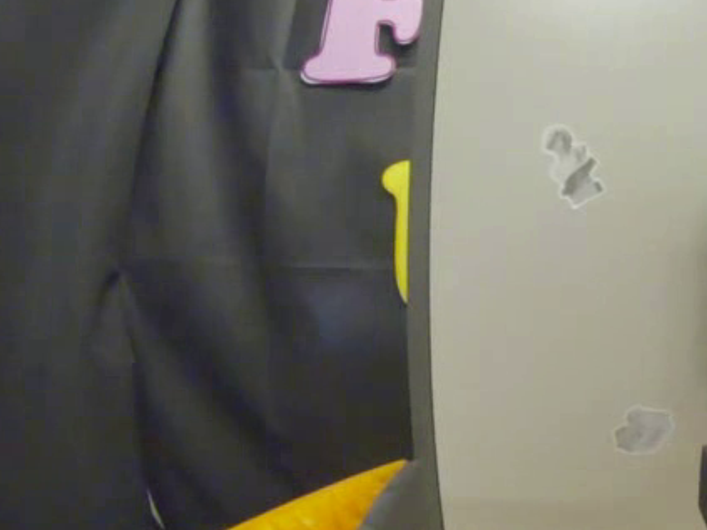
the surface at (321, 132) depth (from camera) (centimeters) = 99.9
lens-to-surface at (315, 102) distance (centimeters) = 100.9
d(the surface at (674, 443), the surface at (256, 7)) (centimeters) = 119.1
the surface at (256, 7) range from camera (centimeters) = 107.6
distance camera to the surface at (432, 254) (centimeters) = 38.5
distance from camera to the surface at (361, 81) (centimeters) = 99.7
the surface at (674, 443) camera distance (centimeters) = 33.6
